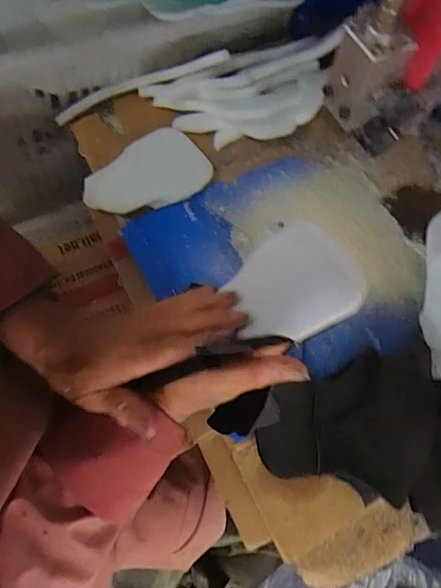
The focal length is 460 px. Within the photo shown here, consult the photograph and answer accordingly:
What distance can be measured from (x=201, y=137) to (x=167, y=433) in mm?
426

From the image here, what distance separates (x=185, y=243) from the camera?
22.70 inches

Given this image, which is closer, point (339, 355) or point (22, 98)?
point (339, 355)

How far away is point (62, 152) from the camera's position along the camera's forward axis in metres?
0.768

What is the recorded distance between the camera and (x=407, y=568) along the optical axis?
1.941 ft

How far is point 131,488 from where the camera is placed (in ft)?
1.161

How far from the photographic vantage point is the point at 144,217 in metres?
0.583

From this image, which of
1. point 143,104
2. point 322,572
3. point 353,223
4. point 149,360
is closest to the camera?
point 149,360

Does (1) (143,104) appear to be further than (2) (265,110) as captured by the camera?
Yes

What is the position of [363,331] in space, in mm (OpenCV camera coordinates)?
(171, 45, 549)

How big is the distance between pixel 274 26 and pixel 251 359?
1.974 feet

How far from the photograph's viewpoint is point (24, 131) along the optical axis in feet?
2.281

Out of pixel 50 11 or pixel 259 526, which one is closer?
pixel 259 526

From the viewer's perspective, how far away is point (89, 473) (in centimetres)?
34.2

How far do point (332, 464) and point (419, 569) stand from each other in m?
0.248

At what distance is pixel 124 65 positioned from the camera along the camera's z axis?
0.657 metres

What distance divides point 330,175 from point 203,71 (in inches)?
8.73

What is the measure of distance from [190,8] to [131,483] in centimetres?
54.7

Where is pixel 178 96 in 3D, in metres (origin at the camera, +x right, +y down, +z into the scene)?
(-0.058, -0.274, 0.634)

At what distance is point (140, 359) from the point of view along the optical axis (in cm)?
34.5

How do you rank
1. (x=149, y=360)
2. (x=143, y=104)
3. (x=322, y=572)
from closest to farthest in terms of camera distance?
1. (x=149, y=360)
2. (x=322, y=572)
3. (x=143, y=104)

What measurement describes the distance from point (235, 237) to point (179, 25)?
289mm

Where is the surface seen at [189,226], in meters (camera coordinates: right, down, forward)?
(-0.040, -0.086, 0.586)
